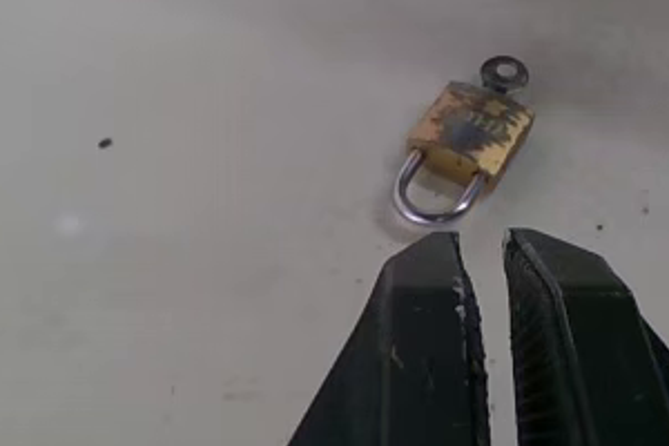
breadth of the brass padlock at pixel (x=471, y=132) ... 2.4 cm
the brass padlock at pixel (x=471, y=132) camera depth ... 20.8 cm
